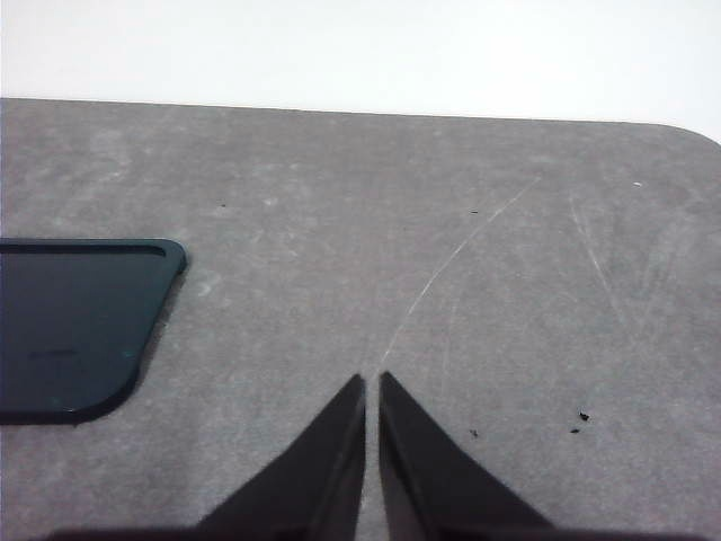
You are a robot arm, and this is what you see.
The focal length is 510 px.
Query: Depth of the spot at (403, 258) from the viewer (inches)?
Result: 15.4 in
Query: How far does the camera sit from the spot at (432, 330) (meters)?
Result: 0.321 m
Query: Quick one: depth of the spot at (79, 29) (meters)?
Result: 0.620 m
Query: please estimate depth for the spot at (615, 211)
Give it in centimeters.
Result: 48.2 cm
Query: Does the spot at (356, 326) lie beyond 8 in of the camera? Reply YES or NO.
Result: YES
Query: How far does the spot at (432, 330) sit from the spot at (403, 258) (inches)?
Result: 3.3 in
